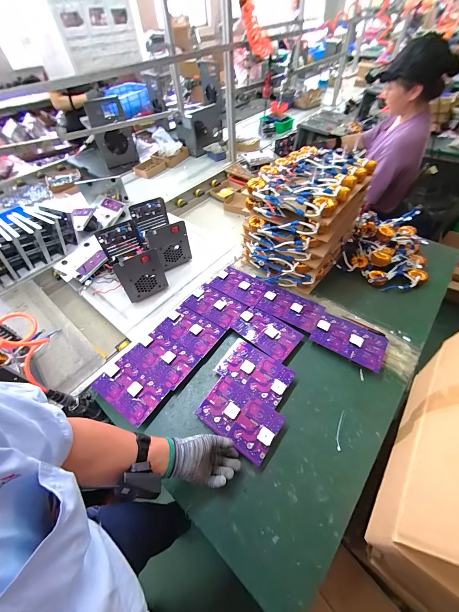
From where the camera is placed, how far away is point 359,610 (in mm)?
813

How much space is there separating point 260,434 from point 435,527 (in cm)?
33.5

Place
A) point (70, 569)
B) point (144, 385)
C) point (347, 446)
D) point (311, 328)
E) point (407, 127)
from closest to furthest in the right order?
point (70, 569) → point (347, 446) → point (144, 385) → point (311, 328) → point (407, 127)

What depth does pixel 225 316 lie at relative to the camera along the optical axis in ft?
2.701

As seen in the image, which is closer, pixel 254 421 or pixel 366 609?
pixel 254 421

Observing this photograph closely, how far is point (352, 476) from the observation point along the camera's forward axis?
1.840ft

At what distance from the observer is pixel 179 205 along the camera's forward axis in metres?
1.411

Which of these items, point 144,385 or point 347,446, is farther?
point 144,385

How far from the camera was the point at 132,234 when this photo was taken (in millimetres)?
946

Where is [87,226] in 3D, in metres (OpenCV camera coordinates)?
(-0.662, -0.372, 1.147)

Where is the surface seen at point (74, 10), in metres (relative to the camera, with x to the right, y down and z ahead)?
(-0.467, -0.890, 0.742)

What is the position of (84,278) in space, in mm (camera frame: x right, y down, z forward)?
(-552, -106, 935)

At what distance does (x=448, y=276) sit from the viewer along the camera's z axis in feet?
2.935

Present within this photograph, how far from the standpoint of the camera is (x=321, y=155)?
2.790 feet

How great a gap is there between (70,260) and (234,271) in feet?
2.201

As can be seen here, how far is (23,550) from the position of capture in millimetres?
215

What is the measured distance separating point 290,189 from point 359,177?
0.223m

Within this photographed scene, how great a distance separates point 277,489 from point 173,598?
2.713ft

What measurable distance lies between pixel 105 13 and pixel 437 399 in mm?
1378

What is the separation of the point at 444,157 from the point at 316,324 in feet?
5.765

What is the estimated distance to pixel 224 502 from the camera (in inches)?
21.39

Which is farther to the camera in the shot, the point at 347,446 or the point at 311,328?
the point at 311,328

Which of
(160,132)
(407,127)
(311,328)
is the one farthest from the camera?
(160,132)
